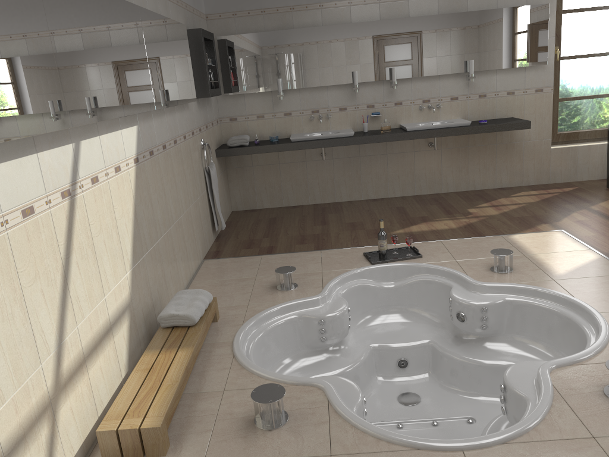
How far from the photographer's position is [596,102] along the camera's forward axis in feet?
19.4

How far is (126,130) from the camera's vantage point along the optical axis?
2.96 m

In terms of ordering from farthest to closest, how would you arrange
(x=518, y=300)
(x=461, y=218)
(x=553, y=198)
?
(x=553, y=198) → (x=461, y=218) → (x=518, y=300)

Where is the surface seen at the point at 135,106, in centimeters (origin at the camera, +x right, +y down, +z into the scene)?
(-92, -66, 288)

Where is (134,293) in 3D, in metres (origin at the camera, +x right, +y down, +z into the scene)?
(-0.92, 0.35, 2.86)

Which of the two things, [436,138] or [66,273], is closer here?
[66,273]

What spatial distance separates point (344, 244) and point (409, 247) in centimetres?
64

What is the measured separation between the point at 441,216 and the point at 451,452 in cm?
334

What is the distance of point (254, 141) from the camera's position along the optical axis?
5608 mm

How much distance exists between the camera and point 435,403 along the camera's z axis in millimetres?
3330

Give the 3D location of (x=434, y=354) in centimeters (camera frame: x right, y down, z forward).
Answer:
(88, 85, 357)

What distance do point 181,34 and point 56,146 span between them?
2247 millimetres

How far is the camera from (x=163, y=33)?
11.7 ft

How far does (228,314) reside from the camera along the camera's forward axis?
11.1 ft

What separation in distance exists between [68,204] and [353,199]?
4.16m

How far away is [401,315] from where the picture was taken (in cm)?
392

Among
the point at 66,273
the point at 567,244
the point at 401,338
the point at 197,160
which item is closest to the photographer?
the point at 66,273

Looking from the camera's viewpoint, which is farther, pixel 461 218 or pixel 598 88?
pixel 598 88

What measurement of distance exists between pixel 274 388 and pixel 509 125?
412 cm

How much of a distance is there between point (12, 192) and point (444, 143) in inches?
191

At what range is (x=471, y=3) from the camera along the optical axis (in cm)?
546

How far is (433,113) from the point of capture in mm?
5776

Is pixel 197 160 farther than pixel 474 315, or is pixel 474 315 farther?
pixel 197 160
